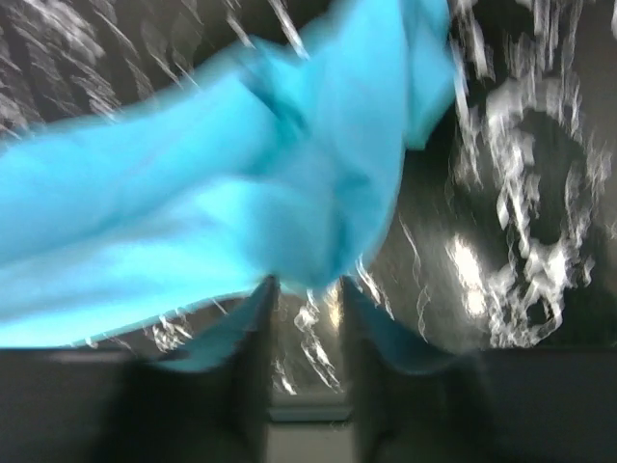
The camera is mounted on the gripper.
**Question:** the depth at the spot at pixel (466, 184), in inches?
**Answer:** 10.2 in.

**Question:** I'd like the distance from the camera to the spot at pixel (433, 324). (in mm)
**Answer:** 301 mm.

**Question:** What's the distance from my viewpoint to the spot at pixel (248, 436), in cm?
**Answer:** 7.5 cm.

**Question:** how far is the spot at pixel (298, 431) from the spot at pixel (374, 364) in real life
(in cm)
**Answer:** 36.0 cm.

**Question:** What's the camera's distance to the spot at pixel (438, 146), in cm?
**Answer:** 25.7 cm.

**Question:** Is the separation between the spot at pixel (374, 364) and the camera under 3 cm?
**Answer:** No.

